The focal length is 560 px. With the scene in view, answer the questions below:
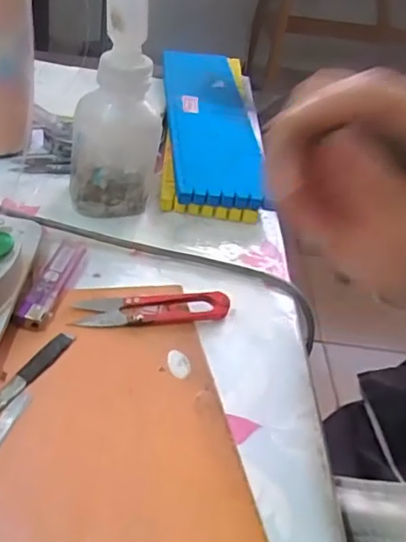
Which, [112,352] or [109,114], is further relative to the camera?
[109,114]

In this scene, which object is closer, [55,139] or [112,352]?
[112,352]

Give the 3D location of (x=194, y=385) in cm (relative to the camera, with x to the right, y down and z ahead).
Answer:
(-0.6, 6.3, 33.5)

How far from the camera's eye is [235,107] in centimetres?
58.0

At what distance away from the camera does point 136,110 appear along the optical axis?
39.3cm

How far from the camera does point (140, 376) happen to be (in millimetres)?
334

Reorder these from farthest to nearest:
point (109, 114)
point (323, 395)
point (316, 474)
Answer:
point (323, 395) > point (109, 114) > point (316, 474)

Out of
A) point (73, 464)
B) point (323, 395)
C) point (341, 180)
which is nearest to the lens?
point (341, 180)

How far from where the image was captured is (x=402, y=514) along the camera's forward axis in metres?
0.346

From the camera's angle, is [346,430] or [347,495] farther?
[346,430]

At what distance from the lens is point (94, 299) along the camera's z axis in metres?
0.367

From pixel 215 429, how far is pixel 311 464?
0.051 m

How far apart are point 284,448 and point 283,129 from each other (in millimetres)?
186

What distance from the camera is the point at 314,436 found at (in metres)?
0.331

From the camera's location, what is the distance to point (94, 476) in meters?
0.284

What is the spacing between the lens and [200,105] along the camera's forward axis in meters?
0.566

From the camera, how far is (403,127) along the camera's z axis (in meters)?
0.221

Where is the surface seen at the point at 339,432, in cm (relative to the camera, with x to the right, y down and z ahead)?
(10.7, 12.6, 49.5)

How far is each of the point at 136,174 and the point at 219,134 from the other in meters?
0.156

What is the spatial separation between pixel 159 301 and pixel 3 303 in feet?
0.330

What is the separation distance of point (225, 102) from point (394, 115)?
1.272 ft

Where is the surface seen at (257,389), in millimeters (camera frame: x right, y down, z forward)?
(30, 66, 346)

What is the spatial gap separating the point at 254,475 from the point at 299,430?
4.0 cm
